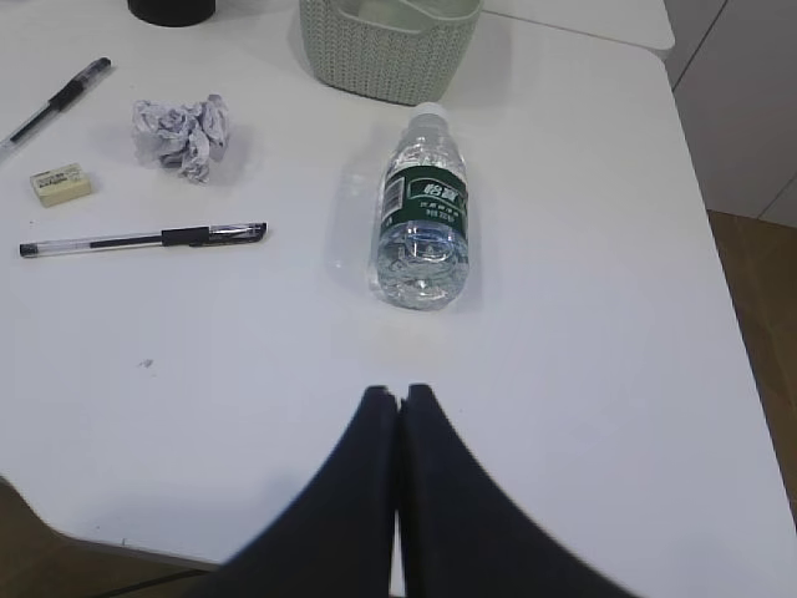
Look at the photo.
- Which one's nearer to the gripper jaws — the pen @ (233, 233) or the bottle @ (421, 258)?
= bottle
- How far forward until the jaws are level with the paper @ (183, 136) (mm)? Just the number.
= 334
- How far should the hand move laterally to line up with the paper @ (183, 136) (mm)? Just the number. Positive means left.
= 142
